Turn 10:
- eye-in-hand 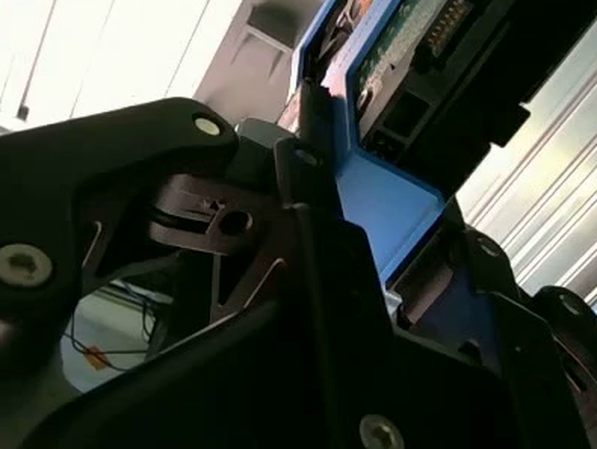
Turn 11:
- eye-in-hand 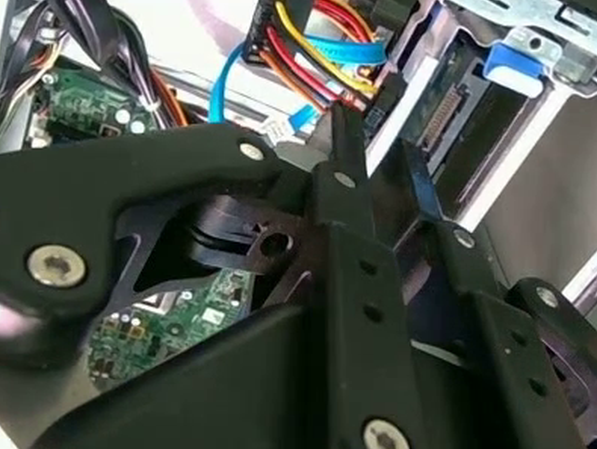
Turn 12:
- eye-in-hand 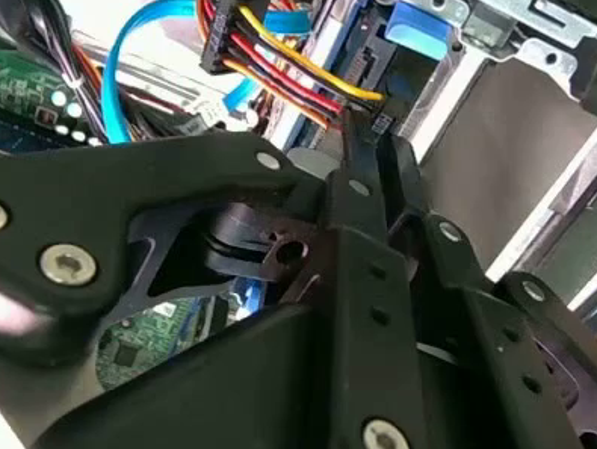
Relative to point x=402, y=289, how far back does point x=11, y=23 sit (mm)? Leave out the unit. 121
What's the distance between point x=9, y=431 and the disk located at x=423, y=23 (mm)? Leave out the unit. 131
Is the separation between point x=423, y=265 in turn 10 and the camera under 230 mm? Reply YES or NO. YES
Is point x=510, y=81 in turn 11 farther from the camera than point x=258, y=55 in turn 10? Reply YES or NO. NO
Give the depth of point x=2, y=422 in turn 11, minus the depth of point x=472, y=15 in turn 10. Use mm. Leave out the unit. -51
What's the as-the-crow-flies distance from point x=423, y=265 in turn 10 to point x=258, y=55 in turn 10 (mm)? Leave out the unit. 357
